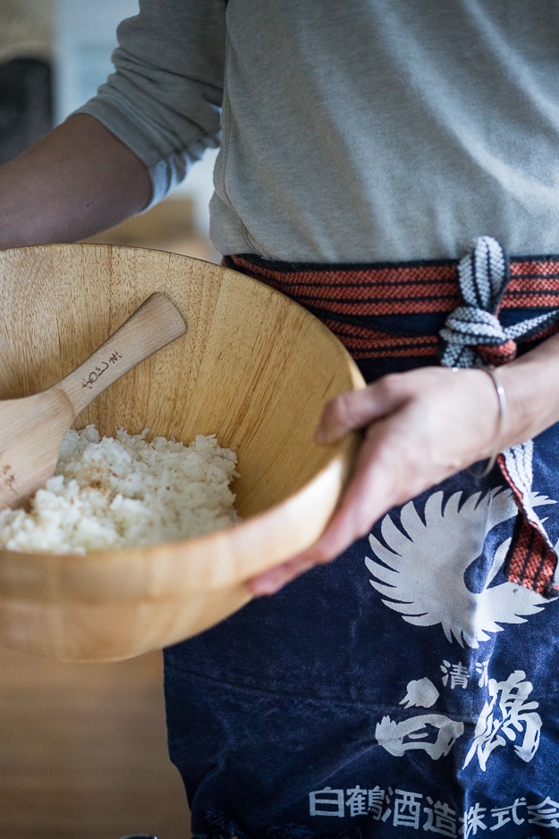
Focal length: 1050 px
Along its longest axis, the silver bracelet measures 0.06 meters.
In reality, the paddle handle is 0.02 meters wide.
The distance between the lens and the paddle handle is 0.63 meters.
